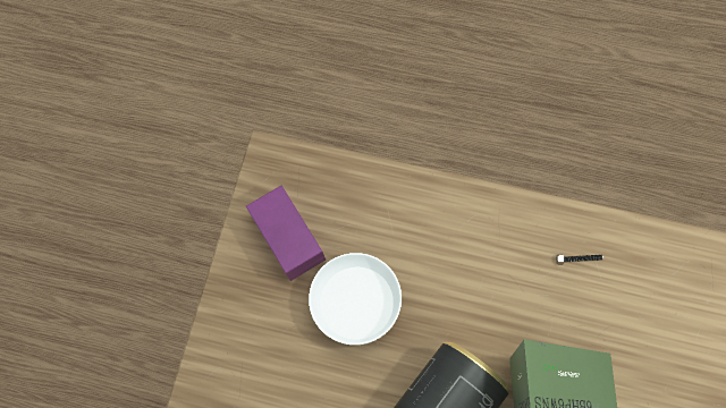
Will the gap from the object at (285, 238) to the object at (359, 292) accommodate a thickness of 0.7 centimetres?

yes

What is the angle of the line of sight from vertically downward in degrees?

approximately 18°

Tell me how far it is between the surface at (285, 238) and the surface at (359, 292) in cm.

approximately 9.0 centimetres

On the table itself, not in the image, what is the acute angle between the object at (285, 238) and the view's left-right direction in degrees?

approximately 59°

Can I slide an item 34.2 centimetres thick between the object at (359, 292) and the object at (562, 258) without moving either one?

no

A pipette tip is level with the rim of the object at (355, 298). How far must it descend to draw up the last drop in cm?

approximately 2.3 centimetres

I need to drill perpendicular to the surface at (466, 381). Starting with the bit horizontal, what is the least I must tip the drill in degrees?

approximately 88°

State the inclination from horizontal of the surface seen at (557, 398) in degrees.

approximately 51°

